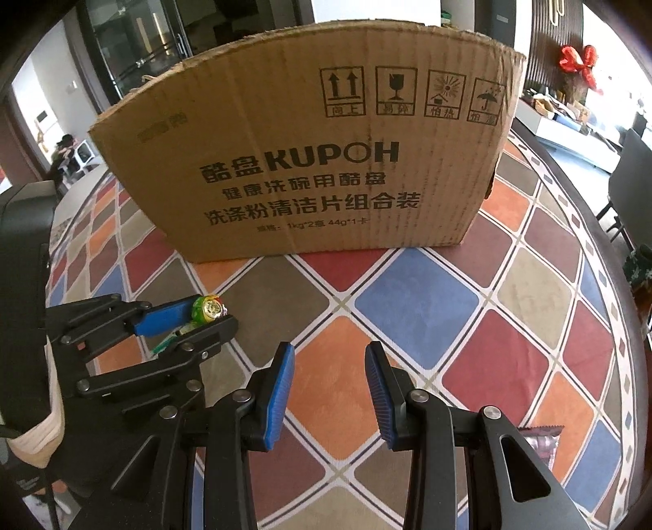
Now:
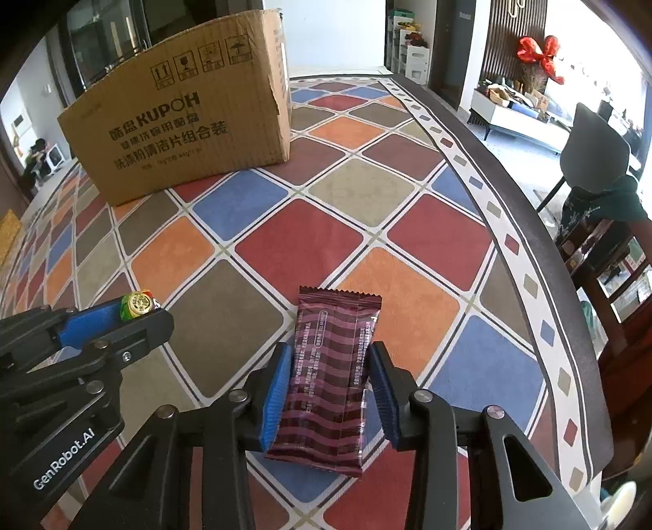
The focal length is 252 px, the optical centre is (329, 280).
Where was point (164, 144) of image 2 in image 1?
[308, 204]
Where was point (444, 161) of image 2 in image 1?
[581, 252]
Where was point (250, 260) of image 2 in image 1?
[464, 400]
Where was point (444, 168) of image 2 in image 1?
[583, 263]
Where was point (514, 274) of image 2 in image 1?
[620, 377]
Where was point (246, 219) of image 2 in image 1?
[444, 339]
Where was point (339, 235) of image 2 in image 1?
[535, 362]
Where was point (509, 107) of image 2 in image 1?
[554, 119]
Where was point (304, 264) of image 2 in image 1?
[511, 399]
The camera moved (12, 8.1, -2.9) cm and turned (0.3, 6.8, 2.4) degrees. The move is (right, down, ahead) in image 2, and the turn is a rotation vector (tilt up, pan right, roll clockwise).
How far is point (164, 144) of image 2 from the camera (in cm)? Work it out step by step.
In image 1: (308, 204)
Lens distortion: too large to triangulate
Depth ~ 16.7 cm
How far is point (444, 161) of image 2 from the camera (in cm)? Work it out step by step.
In image 1: (581, 252)
Lens distortion: too large to triangulate
Depth ~ 21.4 cm
